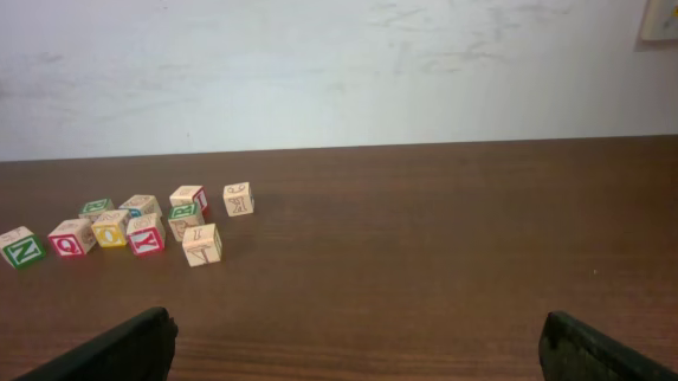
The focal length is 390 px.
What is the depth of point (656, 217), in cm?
40.7
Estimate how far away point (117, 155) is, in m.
0.681
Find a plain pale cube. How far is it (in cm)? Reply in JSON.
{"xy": [238, 195], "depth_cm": 45.9}
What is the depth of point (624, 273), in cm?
33.8
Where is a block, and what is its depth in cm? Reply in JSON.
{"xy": [18, 244], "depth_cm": 40.7}
